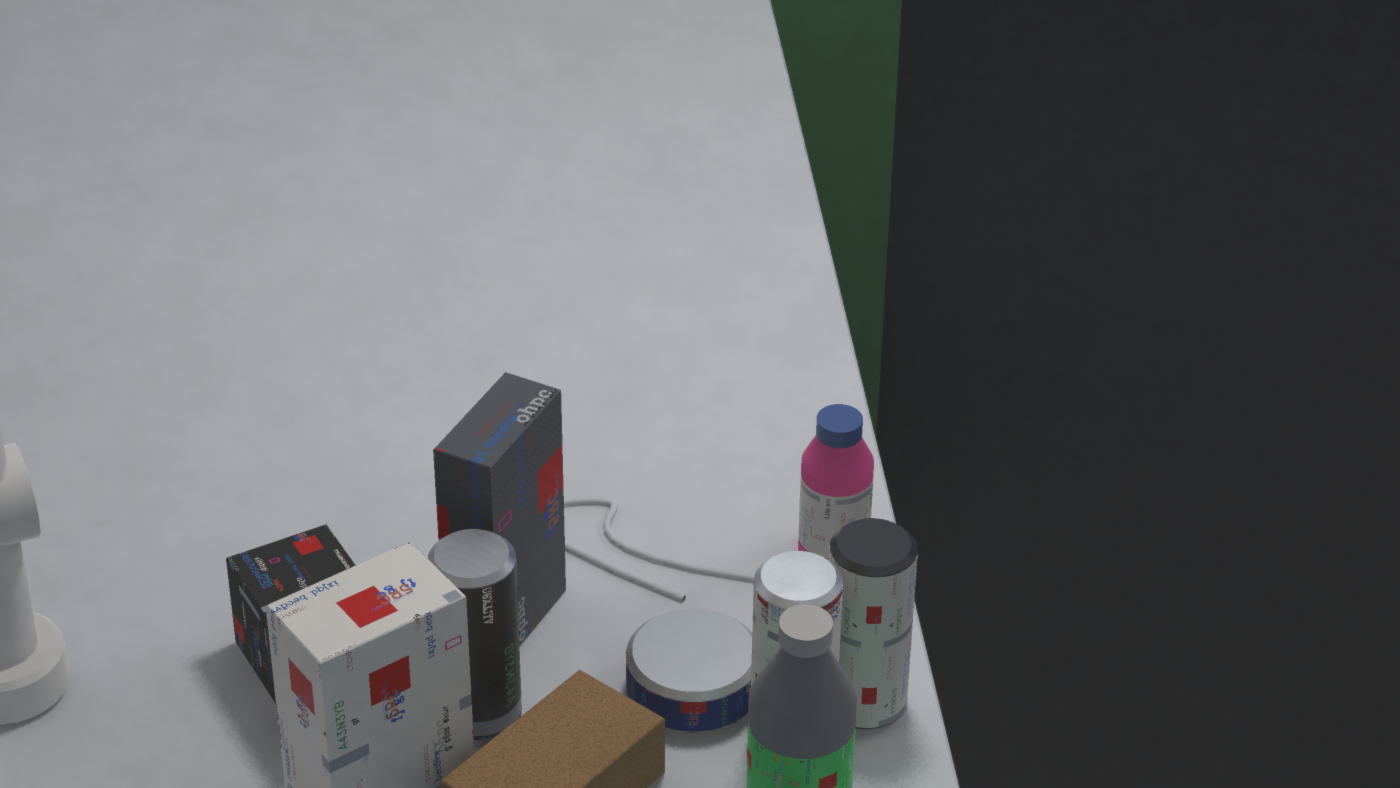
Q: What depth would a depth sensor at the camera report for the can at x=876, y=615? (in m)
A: 1.79 meters
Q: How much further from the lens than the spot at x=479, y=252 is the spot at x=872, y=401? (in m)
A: 0.94 meters
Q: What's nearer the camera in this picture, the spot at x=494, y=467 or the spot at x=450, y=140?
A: the spot at x=494, y=467
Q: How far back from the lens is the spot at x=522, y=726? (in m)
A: 1.79 meters
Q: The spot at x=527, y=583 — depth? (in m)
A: 1.89 meters
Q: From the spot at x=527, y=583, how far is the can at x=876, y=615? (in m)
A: 0.24 meters
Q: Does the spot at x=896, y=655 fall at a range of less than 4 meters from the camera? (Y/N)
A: Y
